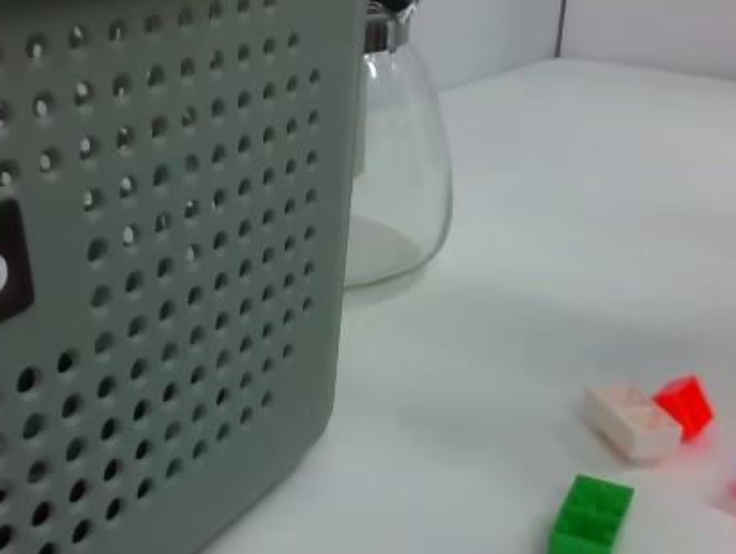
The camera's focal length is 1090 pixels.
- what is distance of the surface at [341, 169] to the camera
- approx. 0.296 meters
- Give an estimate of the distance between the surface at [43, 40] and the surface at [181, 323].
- approx. 0.076 meters
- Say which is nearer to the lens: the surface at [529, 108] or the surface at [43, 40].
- the surface at [43, 40]
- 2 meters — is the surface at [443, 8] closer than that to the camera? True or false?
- true
